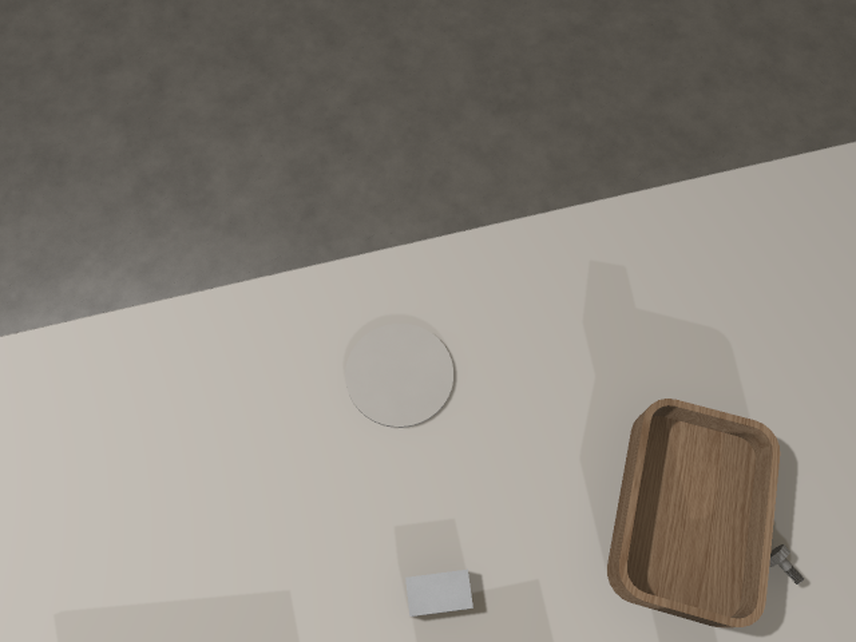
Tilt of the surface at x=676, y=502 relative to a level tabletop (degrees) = 0
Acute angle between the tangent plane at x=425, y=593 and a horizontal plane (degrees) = 0
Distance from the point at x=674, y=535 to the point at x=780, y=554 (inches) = 3.0
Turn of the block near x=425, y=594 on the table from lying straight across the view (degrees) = 7
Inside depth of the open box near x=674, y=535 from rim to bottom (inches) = 1.2
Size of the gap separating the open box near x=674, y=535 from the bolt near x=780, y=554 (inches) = 0.3
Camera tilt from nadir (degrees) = 22
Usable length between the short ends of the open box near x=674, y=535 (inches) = 5.6
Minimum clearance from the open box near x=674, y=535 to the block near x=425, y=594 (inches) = 4.2
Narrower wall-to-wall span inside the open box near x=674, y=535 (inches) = 3.7
